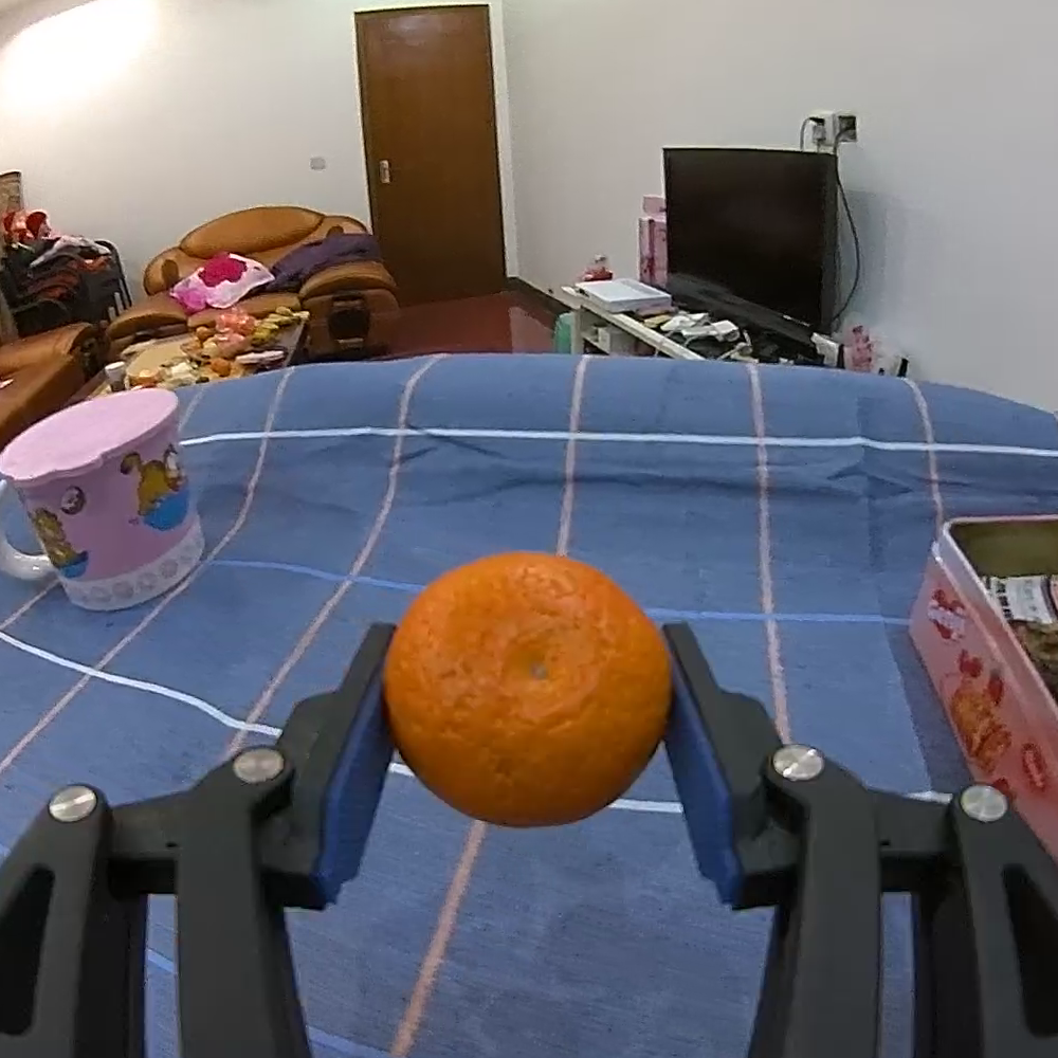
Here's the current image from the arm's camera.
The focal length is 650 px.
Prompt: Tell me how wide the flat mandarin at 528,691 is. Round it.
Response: 4 cm

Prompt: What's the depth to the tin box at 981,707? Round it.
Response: 16 cm

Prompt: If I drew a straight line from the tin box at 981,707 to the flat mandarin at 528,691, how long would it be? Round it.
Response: 17 cm

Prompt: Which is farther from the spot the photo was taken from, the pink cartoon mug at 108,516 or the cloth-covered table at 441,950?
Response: The pink cartoon mug

